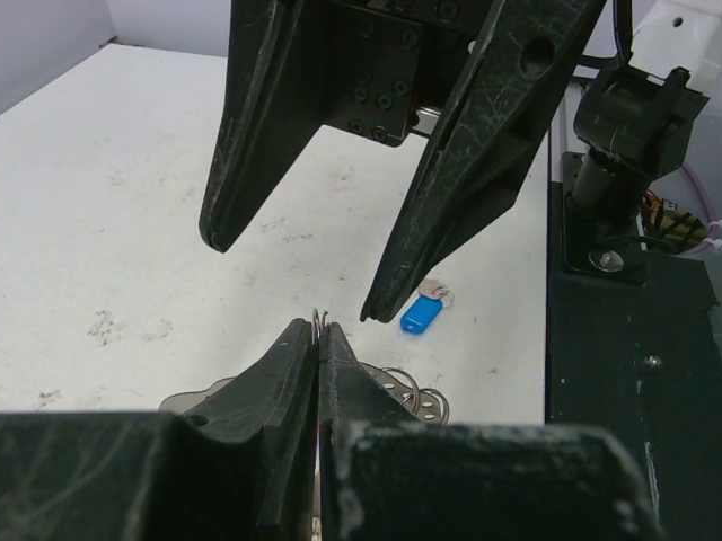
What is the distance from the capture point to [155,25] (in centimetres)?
81.9

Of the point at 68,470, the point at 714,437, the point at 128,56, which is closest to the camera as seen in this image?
the point at 68,470

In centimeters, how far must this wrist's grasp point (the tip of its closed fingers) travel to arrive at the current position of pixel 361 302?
27.3

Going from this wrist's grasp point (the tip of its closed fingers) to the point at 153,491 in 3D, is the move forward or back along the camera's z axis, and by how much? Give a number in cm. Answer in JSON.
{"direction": "back", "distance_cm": 11.5}

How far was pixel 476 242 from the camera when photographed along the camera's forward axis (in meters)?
0.48

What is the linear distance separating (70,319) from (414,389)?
0.29 meters

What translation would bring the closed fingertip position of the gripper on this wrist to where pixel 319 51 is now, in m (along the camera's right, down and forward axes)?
(-0.001, -0.095, 0.020)

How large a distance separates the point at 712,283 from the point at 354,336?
1.071 ft

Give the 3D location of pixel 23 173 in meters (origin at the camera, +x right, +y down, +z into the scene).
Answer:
(-0.388, -0.112, 0.536)

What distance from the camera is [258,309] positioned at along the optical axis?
411mm

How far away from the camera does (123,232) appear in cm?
47.2

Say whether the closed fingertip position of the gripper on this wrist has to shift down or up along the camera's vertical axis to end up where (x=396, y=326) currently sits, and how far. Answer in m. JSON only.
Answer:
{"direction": "down", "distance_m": 0.027}

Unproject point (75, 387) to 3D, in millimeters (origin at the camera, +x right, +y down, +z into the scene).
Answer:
(-215, 88, 352)

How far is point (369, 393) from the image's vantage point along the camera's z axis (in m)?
0.09

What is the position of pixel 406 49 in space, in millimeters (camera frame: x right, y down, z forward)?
(15, -75, 166)

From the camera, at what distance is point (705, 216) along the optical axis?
519mm

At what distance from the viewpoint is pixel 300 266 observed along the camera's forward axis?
0.45 m

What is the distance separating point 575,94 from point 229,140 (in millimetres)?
687

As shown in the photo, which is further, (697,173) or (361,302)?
(697,173)

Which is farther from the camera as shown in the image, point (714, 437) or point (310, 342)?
point (714, 437)

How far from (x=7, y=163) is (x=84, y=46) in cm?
34.9

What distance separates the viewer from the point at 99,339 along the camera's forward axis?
1.255 feet

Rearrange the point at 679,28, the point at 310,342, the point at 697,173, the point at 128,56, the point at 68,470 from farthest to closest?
the point at 128,56, the point at 697,173, the point at 679,28, the point at 310,342, the point at 68,470

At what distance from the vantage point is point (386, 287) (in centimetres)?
13.8

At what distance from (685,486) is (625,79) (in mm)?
304

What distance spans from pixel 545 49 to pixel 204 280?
0.36m

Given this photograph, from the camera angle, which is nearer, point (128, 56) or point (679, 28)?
point (679, 28)
